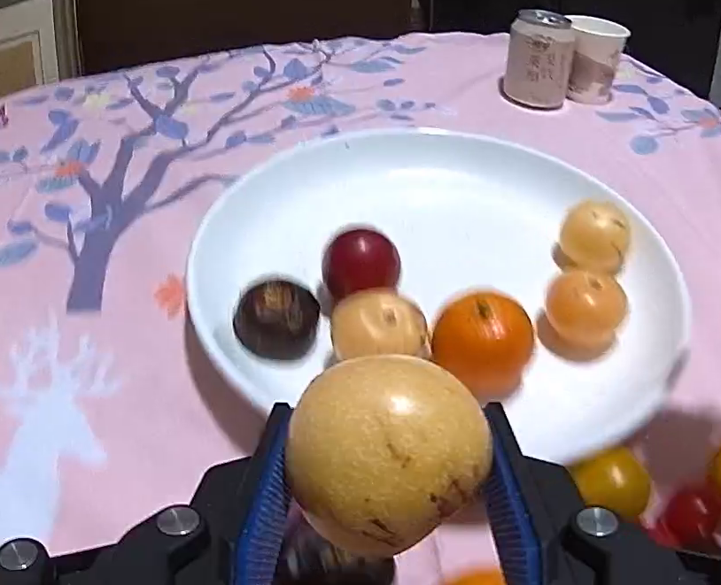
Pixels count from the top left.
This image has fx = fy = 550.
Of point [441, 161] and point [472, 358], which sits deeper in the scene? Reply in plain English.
Point [441, 161] is further.
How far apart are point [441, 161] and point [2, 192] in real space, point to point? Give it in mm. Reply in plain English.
That's roughly 351 mm.
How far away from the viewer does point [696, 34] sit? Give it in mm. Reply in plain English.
Approximately 1337 mm.
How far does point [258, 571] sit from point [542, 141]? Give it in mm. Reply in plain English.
Around 443 mm.
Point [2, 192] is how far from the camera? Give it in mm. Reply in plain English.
It's roughly 374 mm from the lens.
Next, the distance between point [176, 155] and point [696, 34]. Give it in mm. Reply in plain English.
It comes to 1673 mm.
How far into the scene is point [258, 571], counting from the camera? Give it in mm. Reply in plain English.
Roughly 79 mm.
